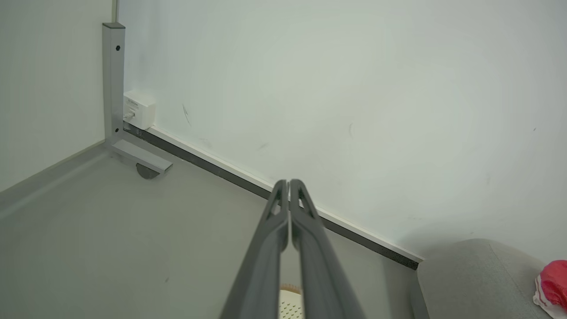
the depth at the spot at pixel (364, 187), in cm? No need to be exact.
about 70 centimeters
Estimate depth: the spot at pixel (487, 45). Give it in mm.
about 454 millimeters
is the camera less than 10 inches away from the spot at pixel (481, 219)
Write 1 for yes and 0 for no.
0
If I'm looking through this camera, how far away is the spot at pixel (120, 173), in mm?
about 629 millimeters
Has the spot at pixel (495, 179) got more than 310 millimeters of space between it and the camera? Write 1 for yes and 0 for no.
1
